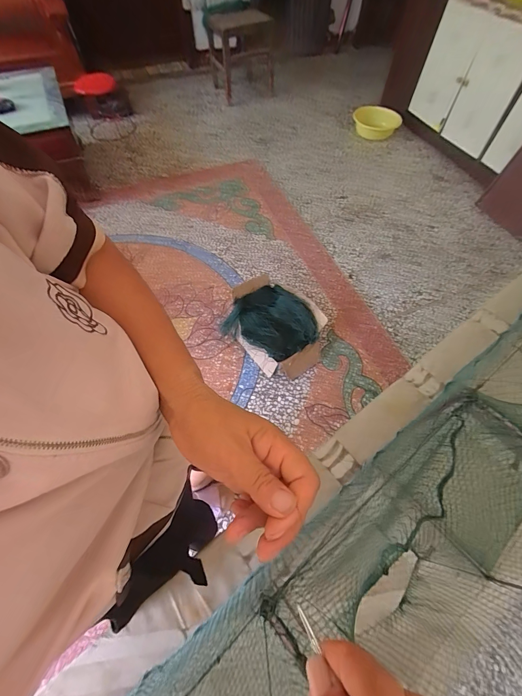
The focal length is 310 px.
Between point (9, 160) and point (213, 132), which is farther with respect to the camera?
point (213, 132)

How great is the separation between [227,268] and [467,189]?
5.464 feet

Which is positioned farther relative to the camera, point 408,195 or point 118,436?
point 408,195

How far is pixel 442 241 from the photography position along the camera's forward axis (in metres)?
1.762

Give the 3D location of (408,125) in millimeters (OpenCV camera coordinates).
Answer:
(1025, -1548, 2125)

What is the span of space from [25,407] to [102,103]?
8.348 feet

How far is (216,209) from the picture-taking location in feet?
5.763

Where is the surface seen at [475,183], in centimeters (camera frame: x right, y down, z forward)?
(136.5, -104.9, 194.5)

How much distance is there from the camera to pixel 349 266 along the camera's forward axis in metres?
1.636

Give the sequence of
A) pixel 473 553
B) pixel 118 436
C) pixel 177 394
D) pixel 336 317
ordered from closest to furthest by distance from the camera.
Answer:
pixel 118 436
pixel 177 394
pixel 473 553
pixel 336 317

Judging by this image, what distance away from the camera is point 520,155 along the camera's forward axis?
1.714 meters

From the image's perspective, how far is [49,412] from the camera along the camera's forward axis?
6.67 inches

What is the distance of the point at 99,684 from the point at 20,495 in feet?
1.248

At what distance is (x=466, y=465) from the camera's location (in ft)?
1.617

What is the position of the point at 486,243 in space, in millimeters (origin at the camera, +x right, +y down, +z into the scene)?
(1286, -593, 1740)

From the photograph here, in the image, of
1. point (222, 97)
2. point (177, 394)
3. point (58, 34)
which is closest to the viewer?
point (177, 394)

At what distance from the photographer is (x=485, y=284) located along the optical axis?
155.2 centimetres

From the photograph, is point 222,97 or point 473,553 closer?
point 473,553

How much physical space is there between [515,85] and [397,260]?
1.303 m

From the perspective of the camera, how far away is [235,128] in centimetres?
207.2

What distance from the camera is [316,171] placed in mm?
2005

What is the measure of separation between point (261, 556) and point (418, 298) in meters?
1.598

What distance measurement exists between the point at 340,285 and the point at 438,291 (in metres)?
0.499
